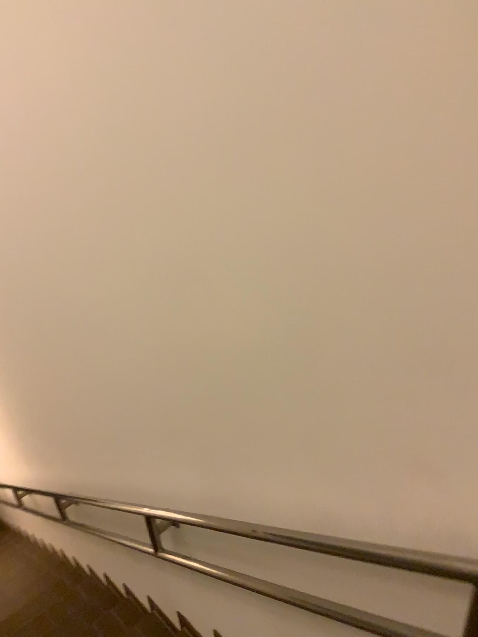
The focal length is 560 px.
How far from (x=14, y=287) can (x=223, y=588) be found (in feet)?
4.55

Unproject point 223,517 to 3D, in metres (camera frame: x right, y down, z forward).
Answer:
(-0.04, 0.56, 1.58)

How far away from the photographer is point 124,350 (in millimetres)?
1624

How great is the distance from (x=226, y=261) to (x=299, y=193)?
0.84 ft

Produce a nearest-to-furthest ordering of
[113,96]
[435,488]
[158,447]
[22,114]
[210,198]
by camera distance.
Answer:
[435,488], [210,198], [113,96], [22,114], [158,447]

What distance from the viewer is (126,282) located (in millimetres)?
1422

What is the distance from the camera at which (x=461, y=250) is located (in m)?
0.67

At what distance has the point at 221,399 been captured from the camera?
131 centimetres

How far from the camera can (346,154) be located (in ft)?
2.43

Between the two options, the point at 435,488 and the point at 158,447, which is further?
the point at 158,447

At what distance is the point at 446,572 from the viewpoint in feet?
3.13

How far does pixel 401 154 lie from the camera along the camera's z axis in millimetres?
678

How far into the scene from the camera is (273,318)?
1.02 meters

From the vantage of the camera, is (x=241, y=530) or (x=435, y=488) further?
(x=241, y=530)

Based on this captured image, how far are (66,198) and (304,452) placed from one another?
2.99 feet

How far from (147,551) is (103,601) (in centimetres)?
111

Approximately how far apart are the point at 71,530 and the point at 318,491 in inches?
111

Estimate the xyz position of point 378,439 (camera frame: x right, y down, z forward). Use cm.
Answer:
(23, 20, 94)

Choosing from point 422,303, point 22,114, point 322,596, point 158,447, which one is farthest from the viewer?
point 158,447

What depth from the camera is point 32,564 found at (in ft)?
13.4

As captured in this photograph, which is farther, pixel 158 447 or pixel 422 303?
pixel 158 447

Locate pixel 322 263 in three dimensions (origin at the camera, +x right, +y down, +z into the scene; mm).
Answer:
(130, -84, 862)

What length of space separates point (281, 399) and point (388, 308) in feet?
1.26
